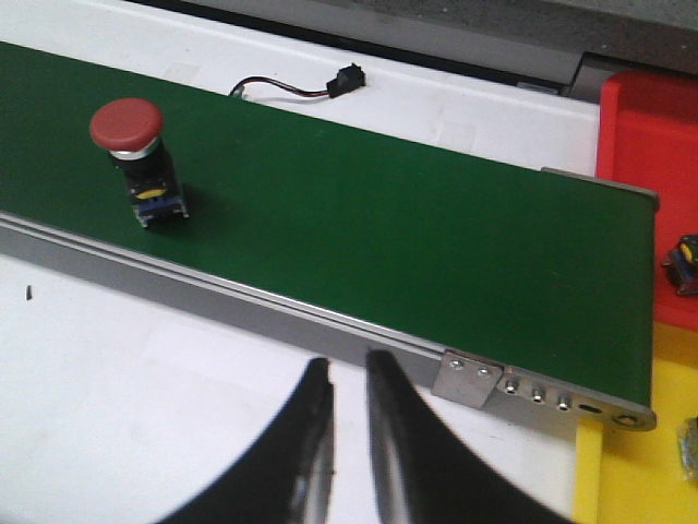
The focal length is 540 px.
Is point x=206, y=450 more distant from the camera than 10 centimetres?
yep
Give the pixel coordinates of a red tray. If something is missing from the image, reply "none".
x=646, y=131
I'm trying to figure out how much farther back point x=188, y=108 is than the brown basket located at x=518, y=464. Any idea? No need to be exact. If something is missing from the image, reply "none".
none
